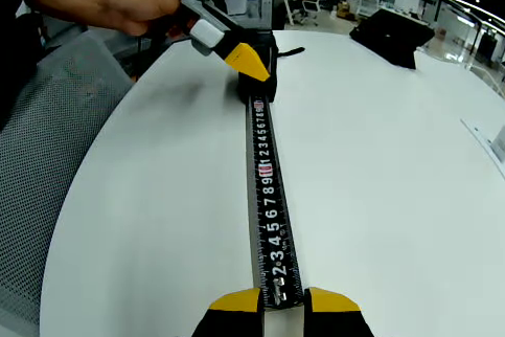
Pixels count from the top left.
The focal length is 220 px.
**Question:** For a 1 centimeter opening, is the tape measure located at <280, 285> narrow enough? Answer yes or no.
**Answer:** no

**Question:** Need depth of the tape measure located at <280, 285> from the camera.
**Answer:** 112 millimeters

